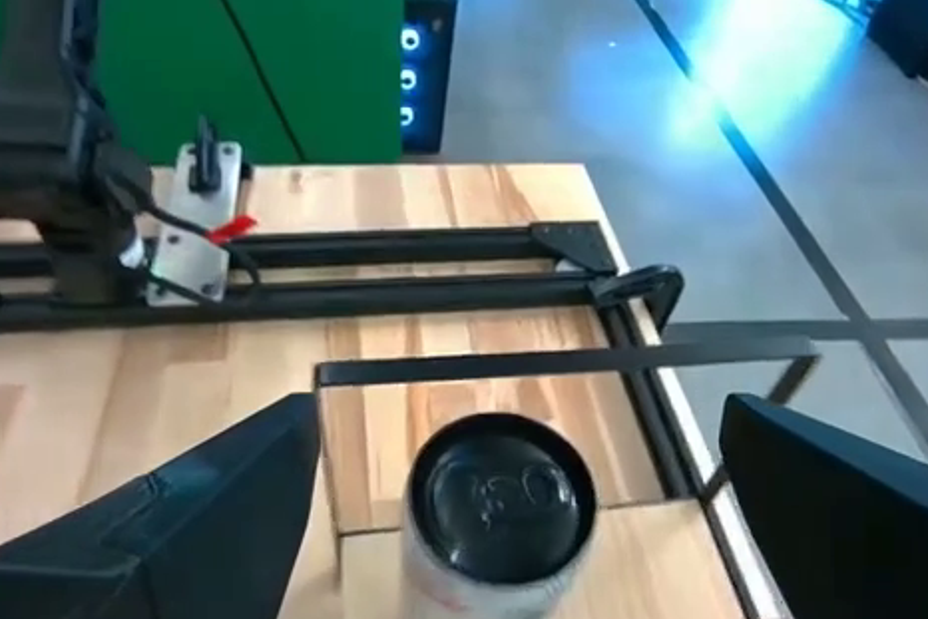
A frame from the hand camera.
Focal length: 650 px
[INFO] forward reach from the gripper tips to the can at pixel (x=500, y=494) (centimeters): 6.0
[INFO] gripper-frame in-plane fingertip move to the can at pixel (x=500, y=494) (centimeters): 0.4 left, then 5.8 down
